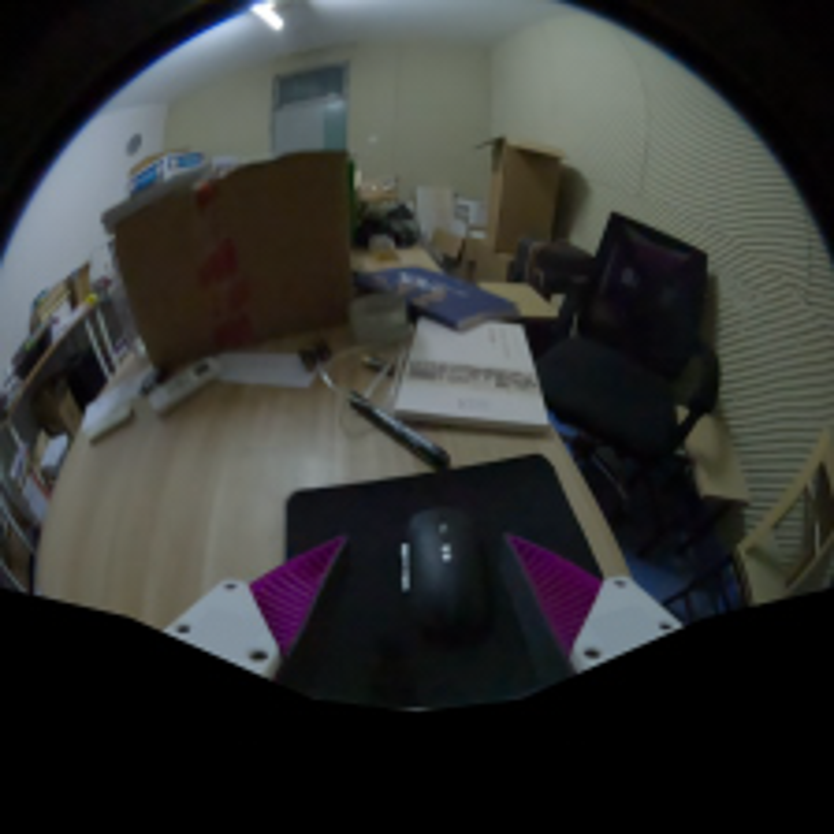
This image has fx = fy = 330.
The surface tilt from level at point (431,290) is 5°.
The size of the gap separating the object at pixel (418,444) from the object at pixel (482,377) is 1 centimetre.
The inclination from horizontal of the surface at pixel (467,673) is 1°.
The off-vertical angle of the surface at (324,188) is 2°.
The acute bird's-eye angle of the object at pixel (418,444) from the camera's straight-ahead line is 49°.
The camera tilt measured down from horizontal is 43°.
